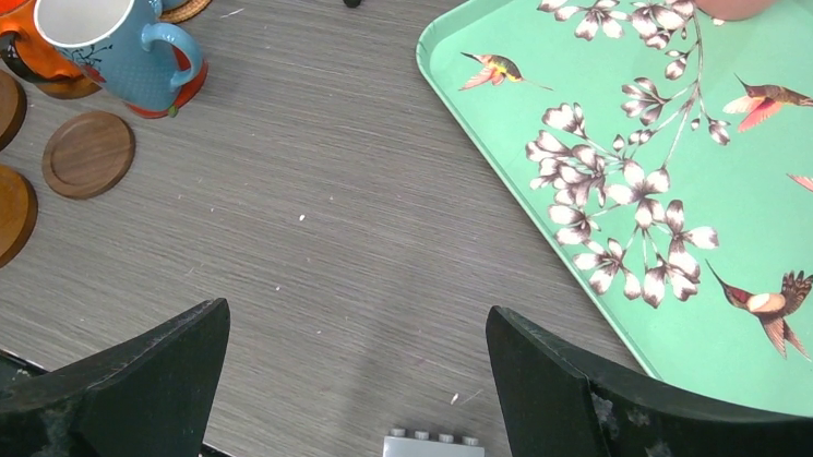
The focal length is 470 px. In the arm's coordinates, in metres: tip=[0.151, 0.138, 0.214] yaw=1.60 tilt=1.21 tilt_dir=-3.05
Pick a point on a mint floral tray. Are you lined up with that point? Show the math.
Mint floral tray: pixel (634, 108)
Where the gripper would land if lowered straight down: (400, 374)
Offset right in the image ≈ 0.193 m
Offset up in the image ≈ 0.208 m
Image right, in the arm's axes = (cos(yaw), sin(yaw)) = (cos(1.60), sin(1.60)) = (-0.029, 1.000)
Image up, in the arm's axes = (-sin(yaw), cos(yaw)) = (-1.000, -0.029)
Move = offset right × image right + offset up × image up = 0.193 × (-0.029, 1.000) + 0.208 × (-1.000, -0.029) = (-0.214, 0.187) m
New position = tip + move = (0.151, 0.138) + (-0.214, 0.187) = (-0.063, 0.325) m
Distance to move = √((-0.214)² + 0.187²) = 0.284 m
Lined up (within 0.02 m)? 0.284 ≥ 0.02, so no
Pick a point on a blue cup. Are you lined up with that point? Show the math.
Blue cup: pixel (130, 49)
Where the gripper would land if lowered straight down: (400, 374)
Offset right in the image ≈ -0.196 m
Offset up in the image ≈ 0.236 m
Image right, in the arm's axes = (cos(yaw), sin(yaw)) = (cos(1.60), sin(1.60)) = (-0.029, 1.000)
Image up, in the arm's axes = (-sin(yaw), cos(yaw)) = (-1.000, -0.029)
Move = offset right × image right + offset up × image up = -0.196 × (-0.029, 1.000) + 0.236 × (-1.000, -0.029) = (-0.230, -0.203) m
New position = tip + move = (0.151, 0.138) + (-0.230, -0.203) = (-0.079, -0.065) m
Distance to move = √((-0.230)² + (-0.203)²) = 0.307 m
Lined up (within 0.02 m)? 0.307 ≥ 0.02, so no
